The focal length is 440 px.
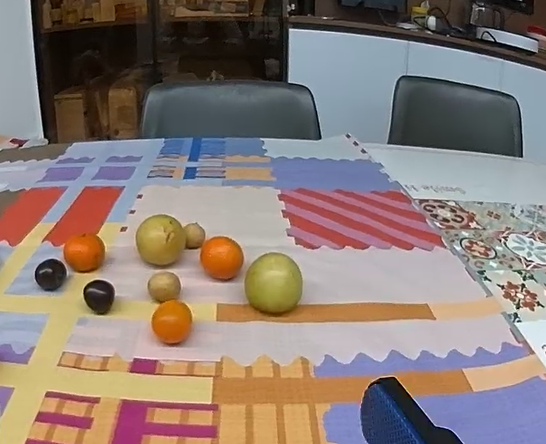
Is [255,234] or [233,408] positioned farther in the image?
[255,234]

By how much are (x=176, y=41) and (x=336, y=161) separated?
89.7 cm

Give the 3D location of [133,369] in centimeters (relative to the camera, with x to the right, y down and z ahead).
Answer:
(-9.7, 10.5, 29.0)

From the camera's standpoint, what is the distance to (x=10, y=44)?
1.479 metres

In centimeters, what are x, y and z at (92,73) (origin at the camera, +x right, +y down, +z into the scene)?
(-62.1, -54.2, 142.2)

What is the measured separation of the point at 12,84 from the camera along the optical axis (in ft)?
5.101

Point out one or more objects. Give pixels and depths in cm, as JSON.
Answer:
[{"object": "patchwork cloth", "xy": [245, 401], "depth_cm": 27.6}]

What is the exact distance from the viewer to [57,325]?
1.058 ft

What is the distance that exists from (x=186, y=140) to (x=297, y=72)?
616 mm

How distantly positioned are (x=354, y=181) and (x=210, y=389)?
46.4 centimetres

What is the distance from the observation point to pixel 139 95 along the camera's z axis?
1475mm

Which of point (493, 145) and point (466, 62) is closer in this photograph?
point (493, 145)

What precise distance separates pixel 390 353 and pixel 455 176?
0.524m

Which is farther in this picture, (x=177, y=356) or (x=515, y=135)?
(x=515, y=135)

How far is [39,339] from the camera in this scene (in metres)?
0.303

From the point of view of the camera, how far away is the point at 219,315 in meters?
0.357

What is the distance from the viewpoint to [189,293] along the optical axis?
38.1 centimetres

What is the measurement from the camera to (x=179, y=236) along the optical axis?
1.332 feet
